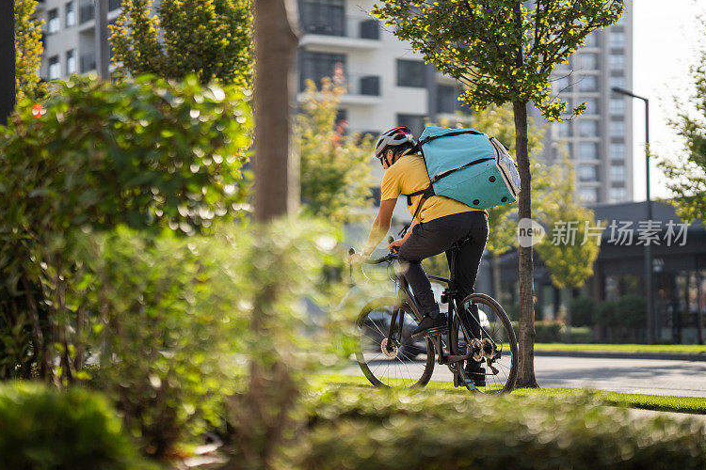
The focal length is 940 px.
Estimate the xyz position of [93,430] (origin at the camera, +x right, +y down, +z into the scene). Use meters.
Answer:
(-0.81, 0.61, 2.93)

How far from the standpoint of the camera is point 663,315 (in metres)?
36.3

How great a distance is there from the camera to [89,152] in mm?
3720

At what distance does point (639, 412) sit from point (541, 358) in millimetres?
13821

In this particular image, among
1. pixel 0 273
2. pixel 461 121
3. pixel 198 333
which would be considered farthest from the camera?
pixel 461 121

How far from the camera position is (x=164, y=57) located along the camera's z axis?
48.5ft

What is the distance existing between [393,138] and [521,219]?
3.20 metres

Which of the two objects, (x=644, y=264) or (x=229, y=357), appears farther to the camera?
(x=644, y=264)

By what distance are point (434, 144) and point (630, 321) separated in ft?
95.8

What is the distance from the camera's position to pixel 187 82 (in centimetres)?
400

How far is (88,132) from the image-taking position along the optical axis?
3.85 m

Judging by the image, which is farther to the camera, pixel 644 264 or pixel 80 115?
pixel 644 264

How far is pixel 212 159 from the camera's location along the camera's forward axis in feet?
13.3

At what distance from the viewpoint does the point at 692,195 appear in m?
22.9

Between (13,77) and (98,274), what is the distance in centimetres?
424

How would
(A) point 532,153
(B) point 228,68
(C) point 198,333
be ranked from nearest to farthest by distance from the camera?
(C) point 198,333 → (B) point 228,68 → (A) point 532,153

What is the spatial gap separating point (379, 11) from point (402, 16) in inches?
11.5

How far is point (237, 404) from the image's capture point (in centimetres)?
335

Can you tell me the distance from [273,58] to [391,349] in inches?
166

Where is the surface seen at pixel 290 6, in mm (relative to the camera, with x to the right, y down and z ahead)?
(-241, -882, 3614)

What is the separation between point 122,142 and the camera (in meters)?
3.97

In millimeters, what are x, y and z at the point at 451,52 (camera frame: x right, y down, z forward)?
(999, -1859, 9546)

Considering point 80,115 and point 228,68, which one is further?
point 228,68
